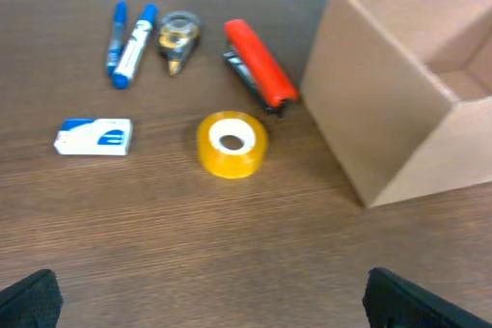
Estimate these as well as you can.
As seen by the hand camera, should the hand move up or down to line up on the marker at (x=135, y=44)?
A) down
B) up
B) up

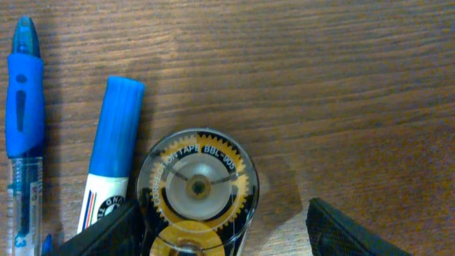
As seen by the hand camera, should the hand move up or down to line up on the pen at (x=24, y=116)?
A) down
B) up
B) up

